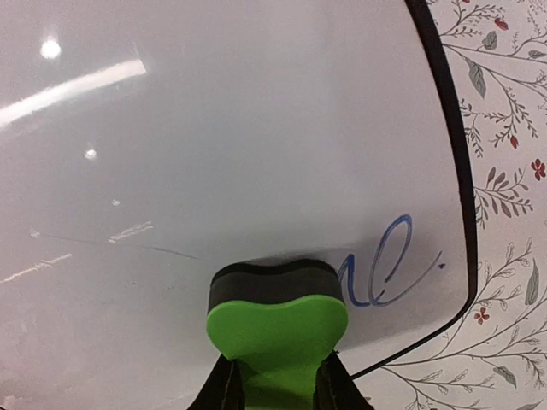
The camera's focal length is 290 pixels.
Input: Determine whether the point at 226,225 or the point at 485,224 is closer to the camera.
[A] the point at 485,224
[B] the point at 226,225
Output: B
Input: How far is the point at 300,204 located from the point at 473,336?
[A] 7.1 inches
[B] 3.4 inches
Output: A
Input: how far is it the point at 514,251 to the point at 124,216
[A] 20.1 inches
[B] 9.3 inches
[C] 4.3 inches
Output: B
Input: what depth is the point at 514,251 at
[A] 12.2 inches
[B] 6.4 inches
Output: B
